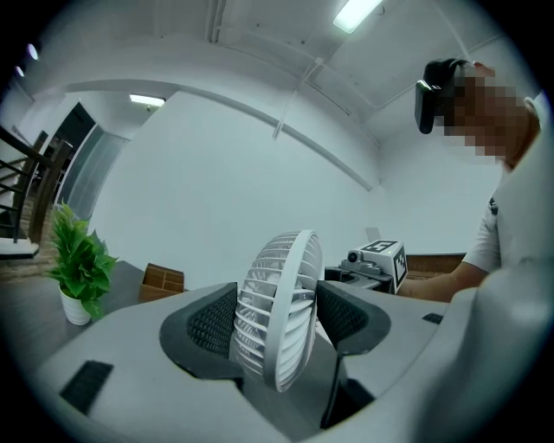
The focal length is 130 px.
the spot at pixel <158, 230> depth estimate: 63 cm.
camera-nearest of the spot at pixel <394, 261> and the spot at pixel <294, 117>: The spot at pixel <394, 261>.
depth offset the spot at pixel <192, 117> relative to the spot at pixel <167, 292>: 35 cm.
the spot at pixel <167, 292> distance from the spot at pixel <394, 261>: 74 cm.
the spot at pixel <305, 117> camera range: 109 cm.
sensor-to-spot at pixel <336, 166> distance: 120 cm.
